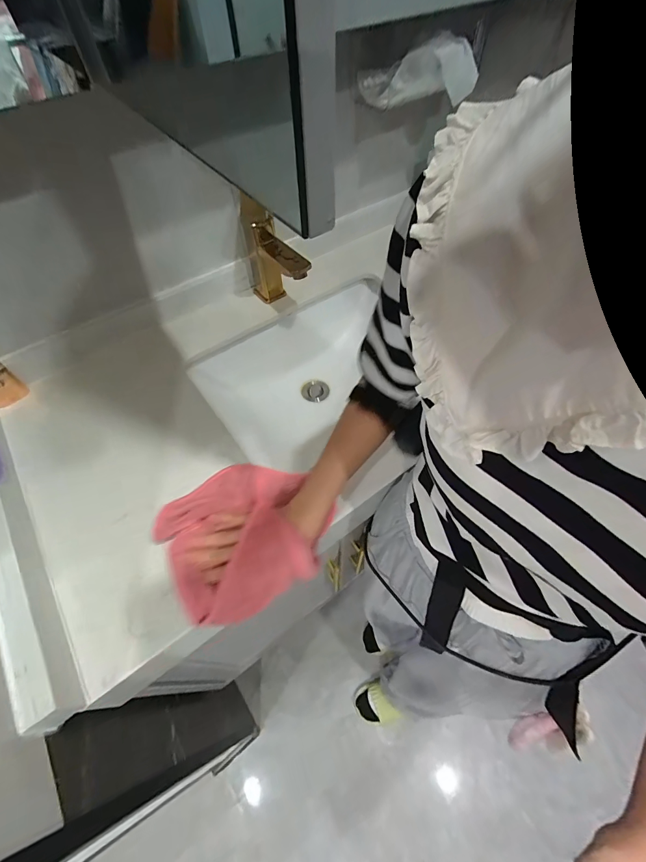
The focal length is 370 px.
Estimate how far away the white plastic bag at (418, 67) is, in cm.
57.2
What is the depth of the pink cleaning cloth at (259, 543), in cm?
44.3
